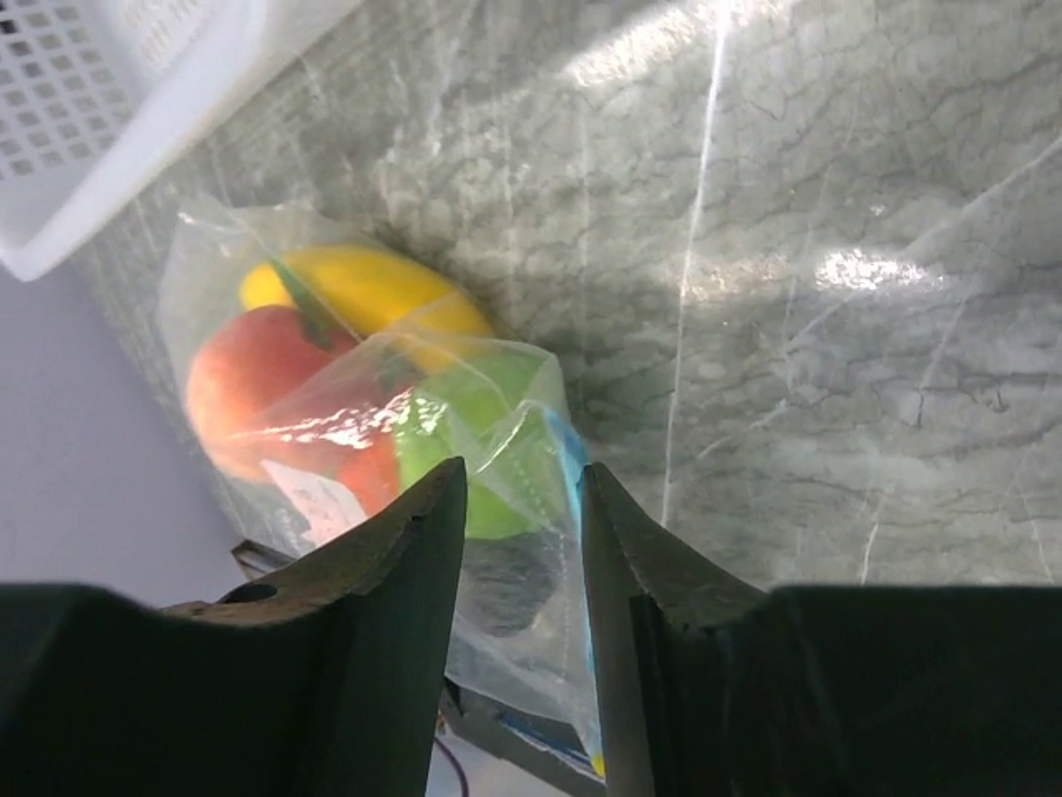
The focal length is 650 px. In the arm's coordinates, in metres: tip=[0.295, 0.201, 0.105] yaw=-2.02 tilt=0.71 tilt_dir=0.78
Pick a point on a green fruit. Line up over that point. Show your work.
Green fruit: pixel (477, 410)
Where the gripper would land: (717, 309)
Error right in the image ≈ -0.046 m
Error up in the image ≈ -0.024 m
Image right, in the arm's axes = (cos(yaw), sin(yaw)) = (cos(-2.02), sin(-2.02)) = (-0.434, -0.901)
Image up, in the arm's axes = (-sin(yaw), cos(yaw)) = (0.901, -0.434)
Move = error right * image right + error up * image up = -0.046 * (-0.434, -0.901) + (-0.024) * (0.901, -0.434) = (-0.002, 0.052) m
Goal = tip + move = (0.295, 0.201) + (-0.002, 0.052) = (0.293, 0.253) m
Distance to move = sqrt((-0.002)^2 + 0.052^2) = 0.052 m
Lined up before moving (within 0.02 m)? 0.052 >= 0.02, so no
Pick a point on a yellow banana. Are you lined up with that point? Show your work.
Yellow banana: pixel (374, 289)
Where the gripper would land: (717, 309)
Error right in the image ≈ -0.122 m
Error up in the image ≈ -0.017 m (measured in the arm's xy plane; from this camera angle, the point appears above the landing spot)
Image right, in the arm's axes = (cos(yaw), sin(yaw)) = (cos(-2.02), sin(-2.02)) = (-0.434, -0.901)
Image up, in the arm's axes = (-sin(yaw), cos(yaw)) = (0.901, -0.434)
Move = error right * image right + error up * image up = -0.122 * (-0.434, -0.901) + (-0.017) * (0.901, -0.434) = (0.038, 0.117) m
Goal = tip + move = (0.295, 0.201) + (0.038, 0.117) = (0.333, 0.318) m
Distance to move = sqrt(0.038^2 + 0.117^2) = 0.123 m
Lined up (within 0.02 m)? 0.123 >= 0.02, so no
